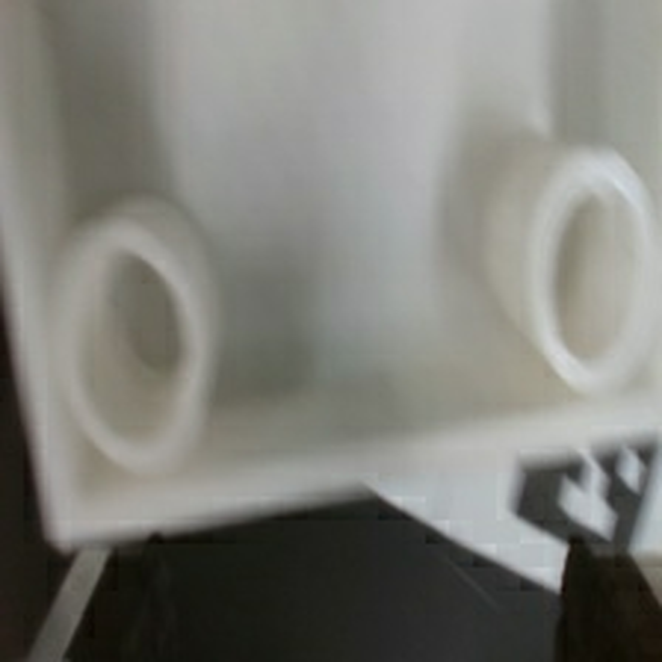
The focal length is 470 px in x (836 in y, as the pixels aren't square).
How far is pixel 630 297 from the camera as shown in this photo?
13.2 cm

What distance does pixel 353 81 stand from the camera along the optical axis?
0.137 metres

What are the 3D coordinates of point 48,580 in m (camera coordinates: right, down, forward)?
(-0.092, 0.046, 0.150)

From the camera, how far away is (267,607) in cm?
15.6

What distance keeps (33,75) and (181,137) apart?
0.127ft

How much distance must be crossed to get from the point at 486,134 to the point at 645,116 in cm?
5.2

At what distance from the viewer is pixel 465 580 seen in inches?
6.35

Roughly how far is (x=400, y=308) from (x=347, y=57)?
1.77 inches

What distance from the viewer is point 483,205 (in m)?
0.145

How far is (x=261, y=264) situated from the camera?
0.140 metres

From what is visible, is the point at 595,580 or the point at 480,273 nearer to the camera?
the point at 595,580

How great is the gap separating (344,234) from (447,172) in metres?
0.033

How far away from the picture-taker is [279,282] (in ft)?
0.463

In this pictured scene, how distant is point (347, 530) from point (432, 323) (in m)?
0.048

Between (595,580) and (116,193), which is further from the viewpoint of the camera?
(116,193)

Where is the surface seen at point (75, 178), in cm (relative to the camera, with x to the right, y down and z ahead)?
(-7.4, -2.4, 13.3)

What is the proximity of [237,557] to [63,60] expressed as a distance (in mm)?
97

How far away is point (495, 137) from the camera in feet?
0.468

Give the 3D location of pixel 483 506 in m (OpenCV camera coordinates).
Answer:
(0.049, 0.034, 0.157)

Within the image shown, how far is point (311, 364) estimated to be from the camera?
5.69 inches
